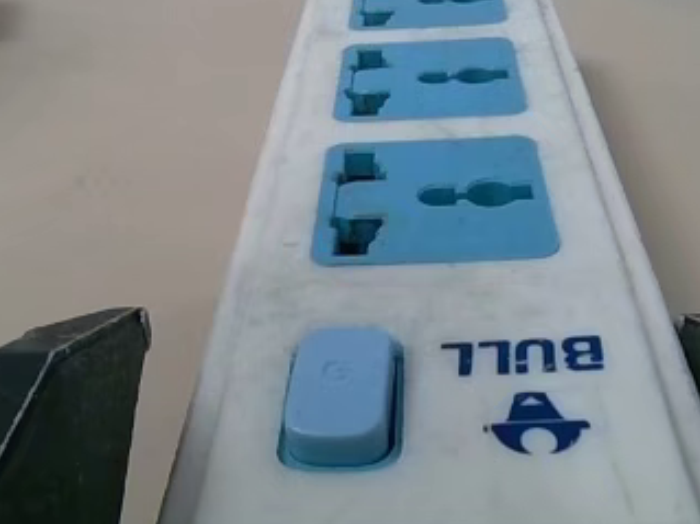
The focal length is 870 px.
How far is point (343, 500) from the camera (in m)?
0.082
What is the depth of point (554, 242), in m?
0.115
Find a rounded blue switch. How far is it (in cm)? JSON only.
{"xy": [341, 400], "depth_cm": 8.8}
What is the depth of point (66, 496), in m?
0.074
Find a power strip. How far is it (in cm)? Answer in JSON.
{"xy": [448, 483], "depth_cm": 8.3}
